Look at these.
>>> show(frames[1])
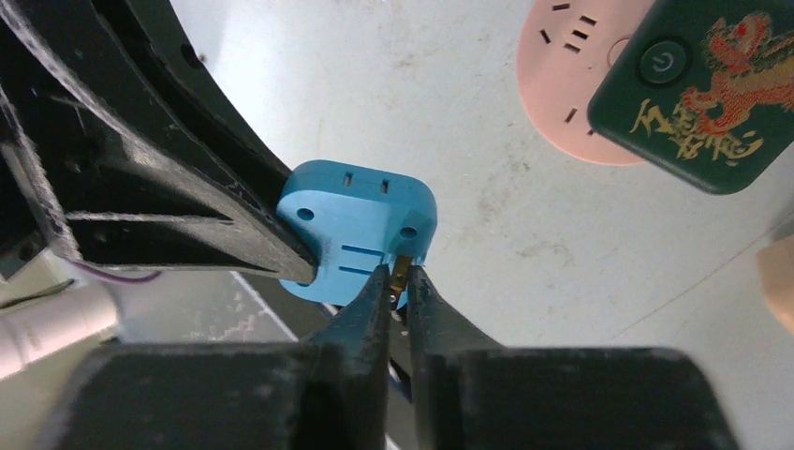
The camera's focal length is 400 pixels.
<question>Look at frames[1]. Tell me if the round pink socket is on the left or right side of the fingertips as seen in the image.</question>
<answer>Right.</answer>
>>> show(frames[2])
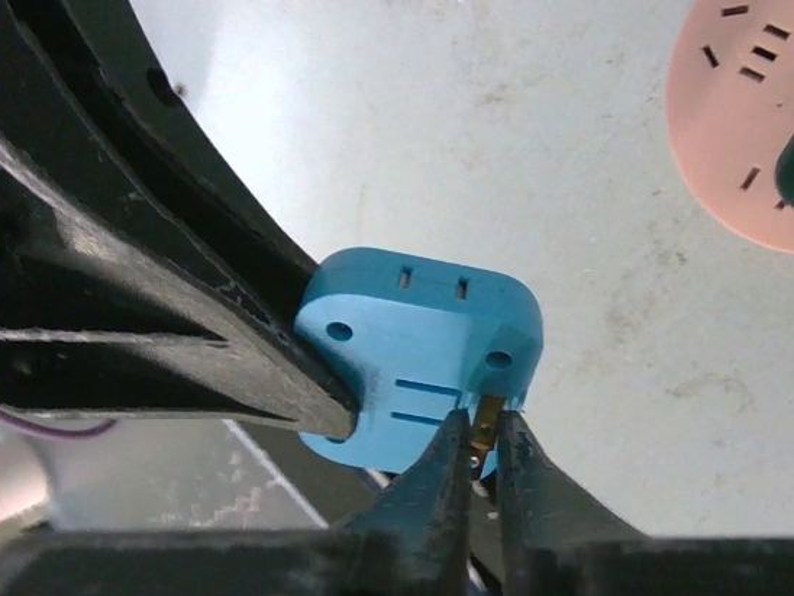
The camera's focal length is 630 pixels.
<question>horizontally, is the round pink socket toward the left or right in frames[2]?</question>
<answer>Right.</answer>
